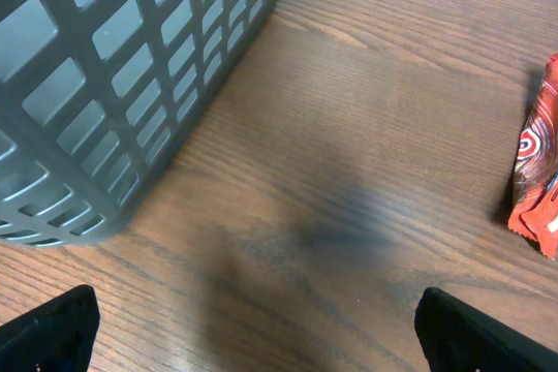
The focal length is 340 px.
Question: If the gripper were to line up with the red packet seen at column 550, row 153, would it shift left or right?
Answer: Right

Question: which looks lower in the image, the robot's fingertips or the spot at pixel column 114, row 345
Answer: The spot at pixel column 114, row 345

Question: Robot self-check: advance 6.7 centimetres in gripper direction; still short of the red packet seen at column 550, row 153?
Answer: Yes

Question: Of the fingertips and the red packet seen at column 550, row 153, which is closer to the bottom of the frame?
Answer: The fingertips

